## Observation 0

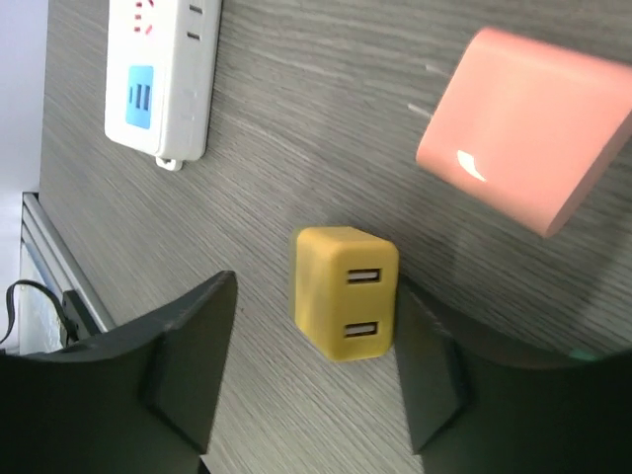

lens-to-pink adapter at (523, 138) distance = 9.4 cm.
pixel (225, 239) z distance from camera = 22.7 cm.
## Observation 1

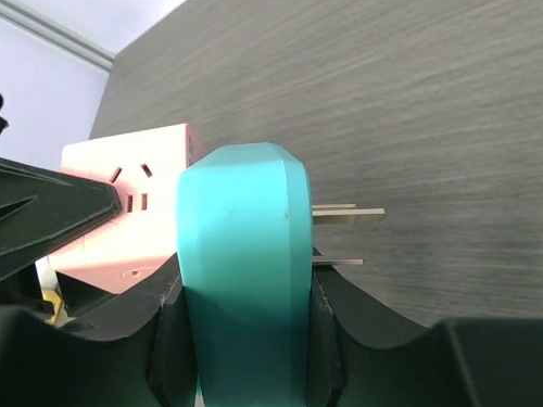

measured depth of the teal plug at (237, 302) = 9.9 cm.
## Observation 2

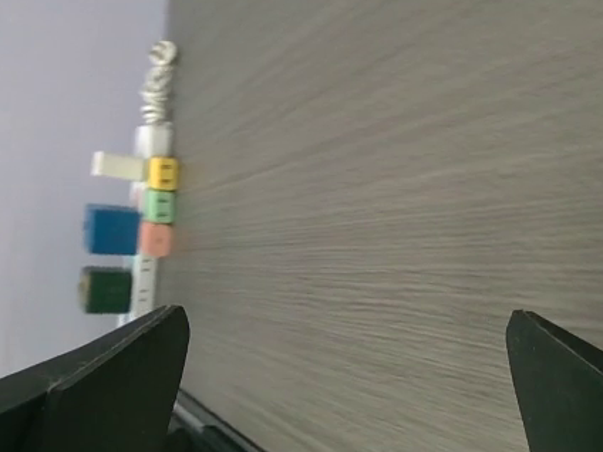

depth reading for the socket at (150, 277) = 78.2 cm.
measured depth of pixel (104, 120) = 85.5 cm.
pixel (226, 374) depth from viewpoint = 52.6 cm.
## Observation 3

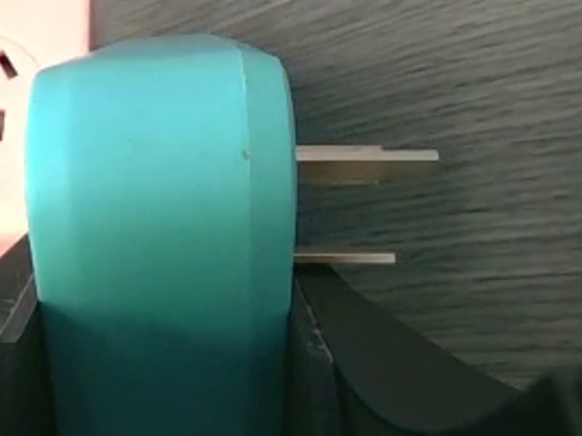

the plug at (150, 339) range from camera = 10.1 cm.
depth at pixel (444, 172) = 18.1 cm.
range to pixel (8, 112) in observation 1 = 68.3 cm.
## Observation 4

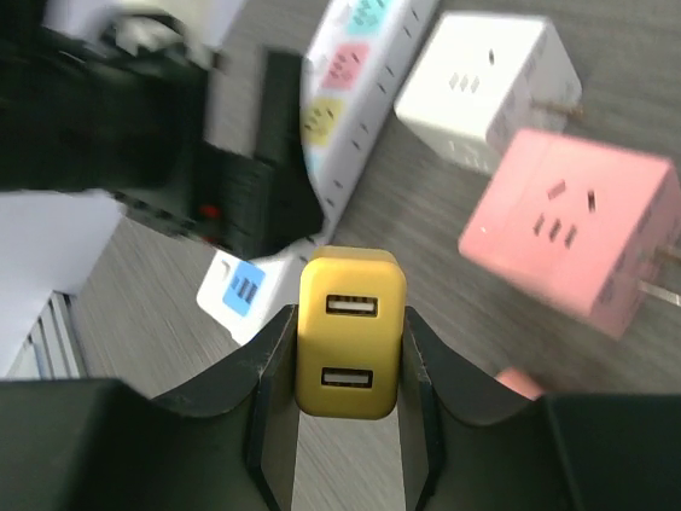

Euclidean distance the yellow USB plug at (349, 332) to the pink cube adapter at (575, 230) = 9.8 cm.
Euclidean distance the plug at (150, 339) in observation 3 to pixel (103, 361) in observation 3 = 0.7 cm.
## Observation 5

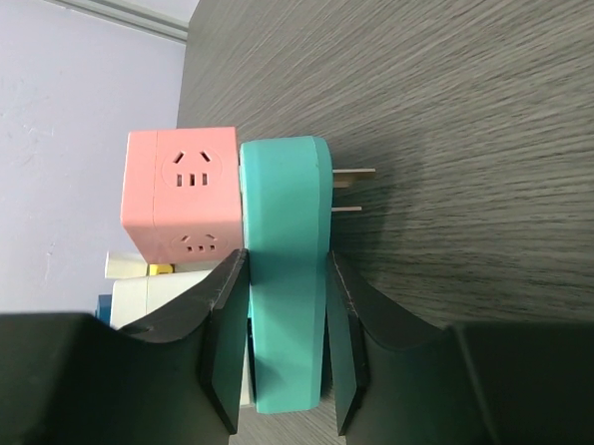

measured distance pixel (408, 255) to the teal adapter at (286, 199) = 5.9 cm.
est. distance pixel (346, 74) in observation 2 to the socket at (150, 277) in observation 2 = 50.4 cm.
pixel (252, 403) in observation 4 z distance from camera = 8.1 cm.
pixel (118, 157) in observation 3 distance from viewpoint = 9.2 cm.
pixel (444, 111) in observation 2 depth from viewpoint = 28.0 cm.
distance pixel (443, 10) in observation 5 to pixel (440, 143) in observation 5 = 5.5 cm.
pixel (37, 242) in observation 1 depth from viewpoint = 15.6 cm.
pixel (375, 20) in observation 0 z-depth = 14.9 cm.
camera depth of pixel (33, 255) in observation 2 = 81.0 cm.
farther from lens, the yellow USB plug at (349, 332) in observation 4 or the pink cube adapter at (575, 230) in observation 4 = The pink cube adapter.
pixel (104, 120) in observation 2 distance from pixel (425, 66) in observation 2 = 66.5 cm.
